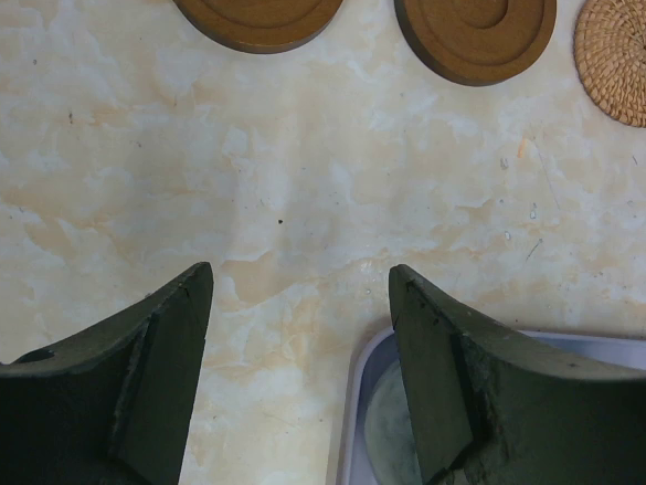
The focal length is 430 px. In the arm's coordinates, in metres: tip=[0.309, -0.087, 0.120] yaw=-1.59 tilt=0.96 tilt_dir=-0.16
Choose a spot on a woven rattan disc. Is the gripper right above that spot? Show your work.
Woven rattan disc: pixel (610, 32)
Going straight down, the gripper lands at: (268, 267)
Offset right in the picture ~ 0.235 m
Offset up in the picture ~ 0.160 m
Picture right, in the arm's axes = (cos(yaw), sin(yaw)) = (cos(-1.59), sin(-1.59)) = (-0.019, -1.000)
Picture up, in the arm's axes = (-sin(yaw), cos(yaw)) = (1.000, -0.019)
Move = offset right * picture right + offset up * picture up = 0.235 * (-0.019, -1.000) + 0.160 * (1.000, -0.019) = (0.156, -0.238) m
Goal = tip + move = (0.309, -0.087) + (0.156, -0.238) = (0.465, -0.325) m
Distance to move = sqrt(0.156**2 + (-0.238)**2) = 0.285 m
Lined up (within 0.02 m)? 0.285 >= 0.02, so no
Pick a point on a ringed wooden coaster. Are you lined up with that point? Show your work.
Ringed wooden coaster: pixel (256, 3)
Going straight down, the gripper lands at: (268, 267)
Offset right in the picture ~ -0.009 m
Offset up in the picture ~ 0.151 m
Picture right, in the arm's axes = (cos(yaw), sin(yaw)) = (cos(-1.59), sin(-1.59)) = (-0.019, -1.000)
Picture up, in the arm's axes = (-sin(yaw), cos(yaw)) = (1.000, -0.019)
Move = offset right * picture right + offset up * picture up = -0.009 * (-0.019, -1.000) + 0.151 * (1.000, -0.019) = (0.151, 0.006) m
Goal = tip + move = (0.309, -0.087) + (0.151, 0.006) = (0.460, -0.081) m
Distance to move = sqrt(0.151**2 + 0.006**2) = 0.151 m
Lined up (within 0.02 m)? 0.151 >= 0.02, so no
